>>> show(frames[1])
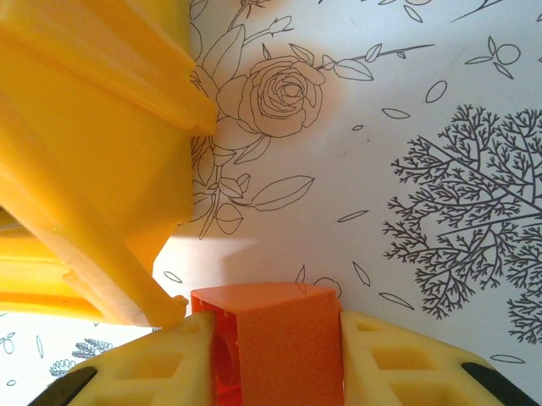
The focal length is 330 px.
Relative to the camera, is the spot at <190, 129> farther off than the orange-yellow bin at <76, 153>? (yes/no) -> yes
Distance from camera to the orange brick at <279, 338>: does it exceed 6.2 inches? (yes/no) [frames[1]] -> no
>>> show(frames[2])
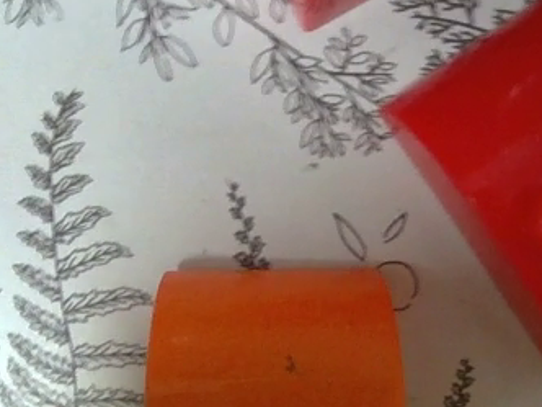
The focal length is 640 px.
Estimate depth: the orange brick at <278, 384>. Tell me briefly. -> Maybe 3.0 inches.
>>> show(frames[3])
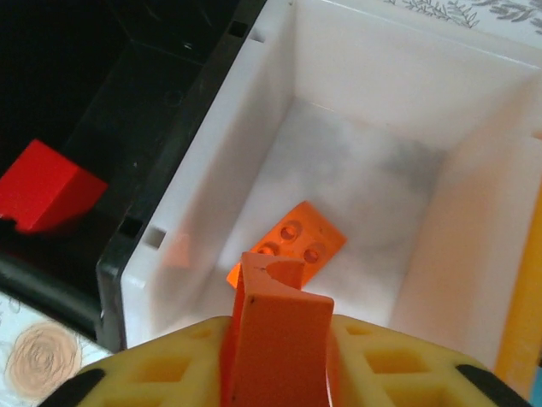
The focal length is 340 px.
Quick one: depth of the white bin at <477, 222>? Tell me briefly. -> The white bin at <477, 222> sits about 5.1 inches away.
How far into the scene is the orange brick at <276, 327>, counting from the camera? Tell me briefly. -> Somewhere near 2.7 inches.
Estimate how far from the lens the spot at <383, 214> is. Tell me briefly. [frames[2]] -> Maybe 3.7 inches.
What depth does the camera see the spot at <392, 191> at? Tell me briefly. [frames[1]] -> It's about 3.7 inches away.
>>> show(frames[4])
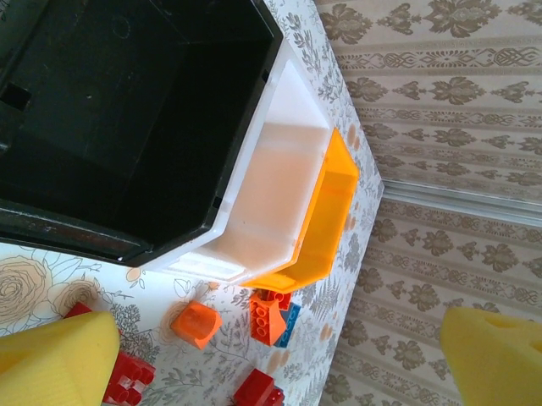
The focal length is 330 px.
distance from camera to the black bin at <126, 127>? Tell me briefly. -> About 8.7 inches.
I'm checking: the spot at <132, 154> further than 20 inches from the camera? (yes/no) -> no
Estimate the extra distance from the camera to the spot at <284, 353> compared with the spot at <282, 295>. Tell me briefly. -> 4.0 inches farther.
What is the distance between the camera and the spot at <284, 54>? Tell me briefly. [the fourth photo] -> 8.9 inches from the camera.
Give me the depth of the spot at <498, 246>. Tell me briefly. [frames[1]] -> About 3.4 inches.
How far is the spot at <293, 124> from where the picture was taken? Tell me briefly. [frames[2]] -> Depth: 3.7 inches.
